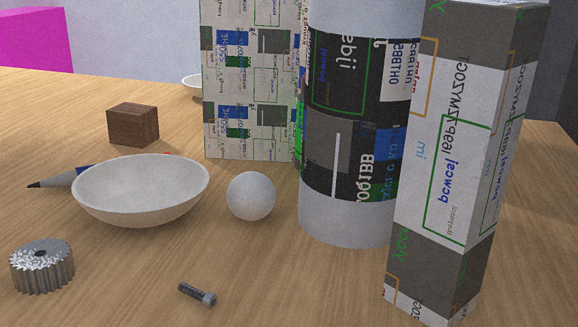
the point at column 525, row 235 z-depth (millimetres)	389
nearer item, the bowl at column 140, row 189 vs the point at column 181, row 249	point at column 181, row 249
depth of the bolt at column 199, row 295 (millimetres)	299
distance between the gear at column 41, row 266 and the point at column 130, row 165 (millimetres)	143
the point at column 441, row 57 or the gear at column 41, row 266 in front	point at column 441, row 57
